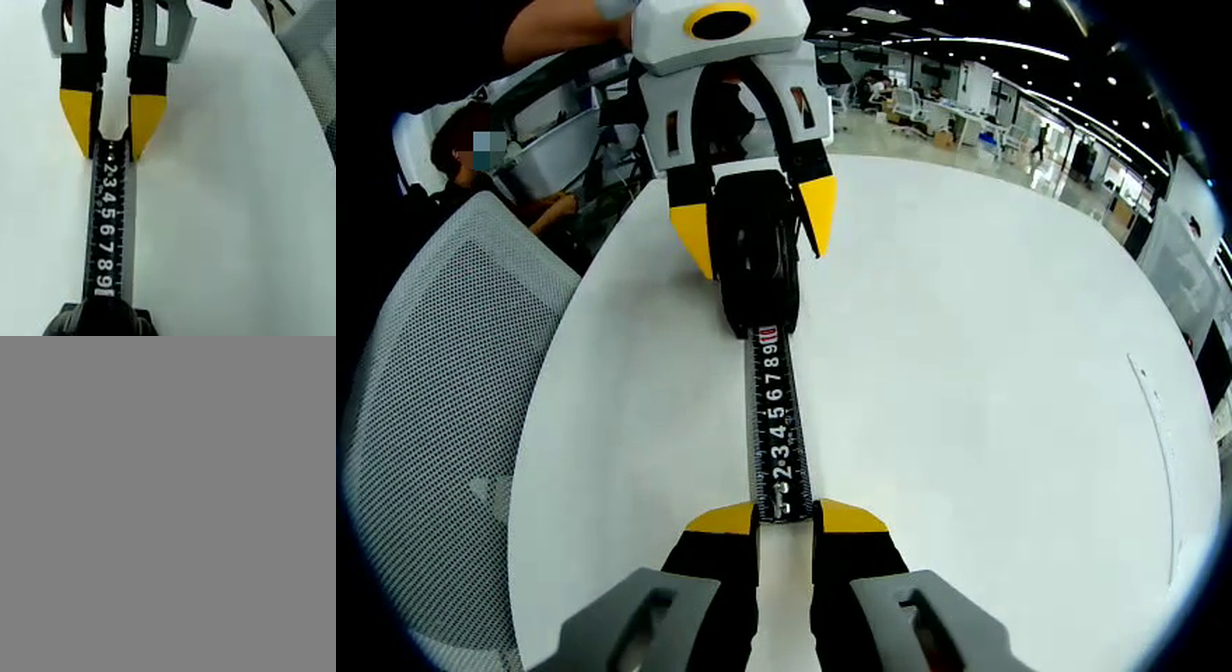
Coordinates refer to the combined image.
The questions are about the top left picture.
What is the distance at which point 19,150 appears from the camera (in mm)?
203

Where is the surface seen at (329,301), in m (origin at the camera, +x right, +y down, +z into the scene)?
(0.121, 0.086, 0.183)

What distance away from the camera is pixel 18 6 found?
32.9cm

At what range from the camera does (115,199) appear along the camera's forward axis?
7.36 inches

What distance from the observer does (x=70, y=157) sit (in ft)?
0.677

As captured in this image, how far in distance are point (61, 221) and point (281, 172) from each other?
16.9 cm

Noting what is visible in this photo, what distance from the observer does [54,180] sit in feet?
0.637

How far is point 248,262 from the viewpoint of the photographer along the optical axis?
0.614ft

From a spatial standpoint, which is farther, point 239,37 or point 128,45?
point 239,37

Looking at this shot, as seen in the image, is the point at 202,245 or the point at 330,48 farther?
the point at 330,48

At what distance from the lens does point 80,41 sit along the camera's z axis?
0.162 meters

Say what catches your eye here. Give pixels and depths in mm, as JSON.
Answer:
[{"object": "blade", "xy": [106, 224], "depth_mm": 177}]

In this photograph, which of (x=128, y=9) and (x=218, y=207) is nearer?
(x=218, y=207)

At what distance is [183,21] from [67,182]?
0.414ft

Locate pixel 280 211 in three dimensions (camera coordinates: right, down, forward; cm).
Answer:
(8.3, 2.8, 21.4)

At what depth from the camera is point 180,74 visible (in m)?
0.277

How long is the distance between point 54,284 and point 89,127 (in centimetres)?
9.8
